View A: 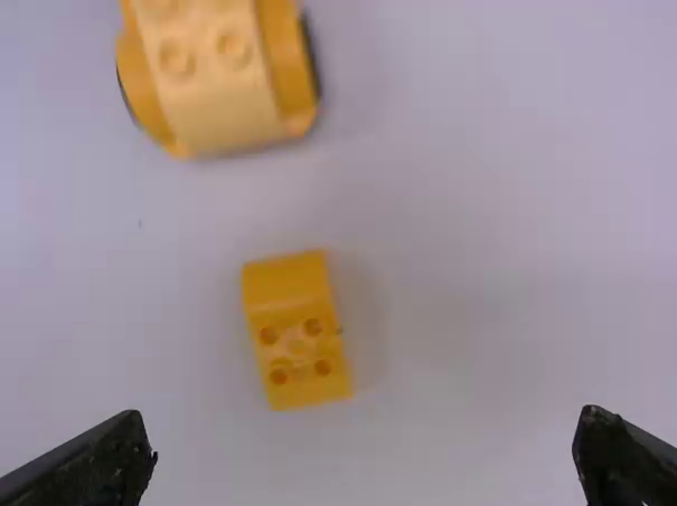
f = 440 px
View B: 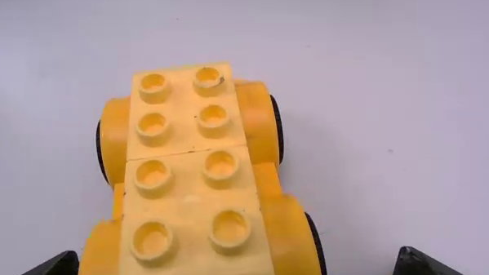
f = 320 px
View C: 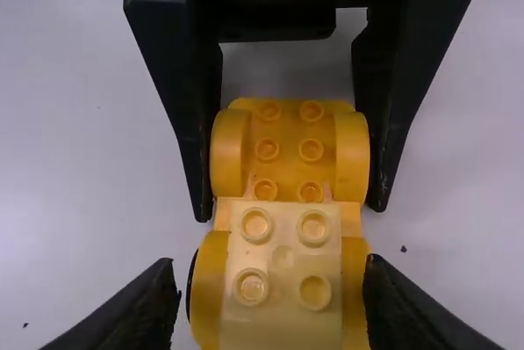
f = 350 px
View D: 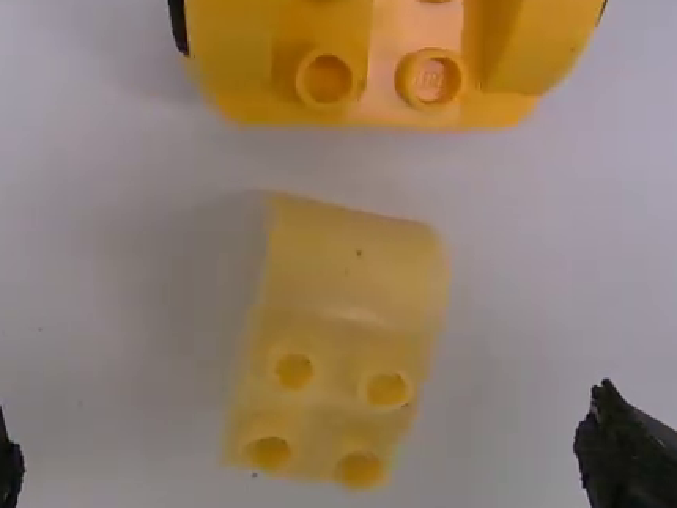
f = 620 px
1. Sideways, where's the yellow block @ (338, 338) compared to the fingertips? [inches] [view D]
It comes to 0.3 inches to the right.
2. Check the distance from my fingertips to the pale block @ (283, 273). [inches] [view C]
It measures 0.3 inches.
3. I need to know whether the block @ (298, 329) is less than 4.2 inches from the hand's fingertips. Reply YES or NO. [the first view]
YES
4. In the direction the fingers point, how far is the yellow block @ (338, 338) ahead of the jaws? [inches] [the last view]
Around 0.4 inches forward.
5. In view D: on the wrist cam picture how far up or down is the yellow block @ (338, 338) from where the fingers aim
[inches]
Nudge it 0.4 inches up.
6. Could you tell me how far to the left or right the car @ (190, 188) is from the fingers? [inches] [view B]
That's 0.4 inches to the left.
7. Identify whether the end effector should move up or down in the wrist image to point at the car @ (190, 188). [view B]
It has to go up to point at the car @ (190, 188).
